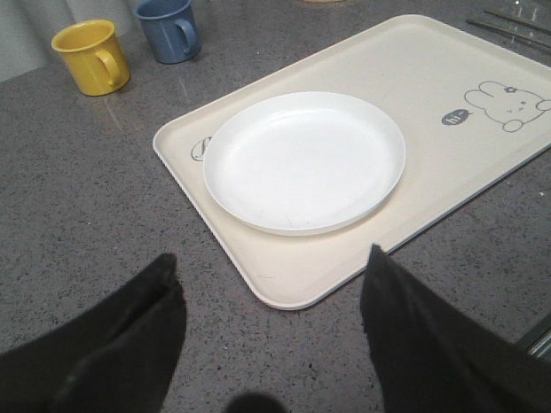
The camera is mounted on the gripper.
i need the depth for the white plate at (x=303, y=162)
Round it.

Approx. 16 inches.

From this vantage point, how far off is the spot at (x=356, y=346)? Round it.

Approx. 11 inches.

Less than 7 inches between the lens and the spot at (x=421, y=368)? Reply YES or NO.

YES.

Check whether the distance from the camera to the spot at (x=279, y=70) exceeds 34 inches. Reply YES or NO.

NO.

